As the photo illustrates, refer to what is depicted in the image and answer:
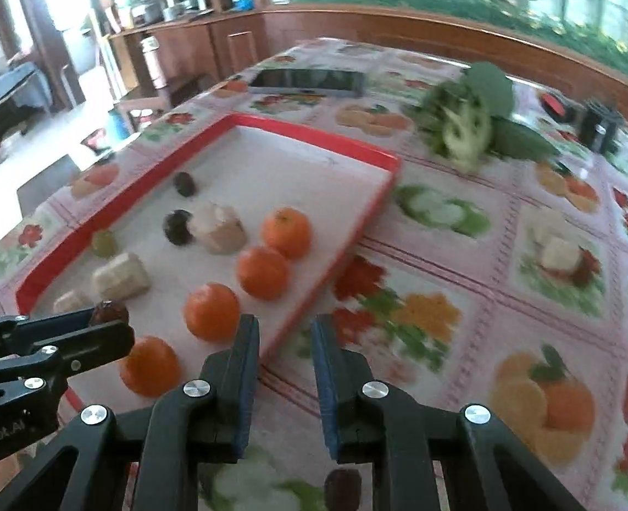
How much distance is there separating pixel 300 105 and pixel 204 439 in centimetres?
41.5

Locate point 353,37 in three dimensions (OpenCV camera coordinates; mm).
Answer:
(171, -826, 1099)

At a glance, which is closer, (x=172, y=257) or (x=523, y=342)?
(x=523, y=342)

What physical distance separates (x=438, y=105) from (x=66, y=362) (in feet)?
1.248

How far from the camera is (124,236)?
26.4cm

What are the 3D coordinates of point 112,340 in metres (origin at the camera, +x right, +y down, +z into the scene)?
(-0.089, 0.040, 0.129)

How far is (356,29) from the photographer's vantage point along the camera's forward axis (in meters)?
1.064

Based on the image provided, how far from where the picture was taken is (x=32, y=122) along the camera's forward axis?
2.617m

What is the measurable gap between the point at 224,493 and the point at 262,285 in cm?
12.8

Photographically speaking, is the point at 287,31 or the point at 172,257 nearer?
the point at 172,257

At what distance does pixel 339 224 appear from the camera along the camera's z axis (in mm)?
263

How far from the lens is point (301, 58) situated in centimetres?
52.6

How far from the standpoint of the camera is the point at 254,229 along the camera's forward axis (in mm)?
264

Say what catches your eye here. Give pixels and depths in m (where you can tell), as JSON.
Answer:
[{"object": "dark flat phone", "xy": [306, 80], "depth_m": 0.439}, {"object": "small black box", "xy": [600, 127]}, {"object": "dark date", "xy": [343, 491], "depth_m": 0.145}]

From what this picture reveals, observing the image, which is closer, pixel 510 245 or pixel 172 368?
pixel 172 368

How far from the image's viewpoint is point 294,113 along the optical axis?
15.56 inches

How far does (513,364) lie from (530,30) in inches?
46.90

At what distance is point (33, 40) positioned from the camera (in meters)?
1.994
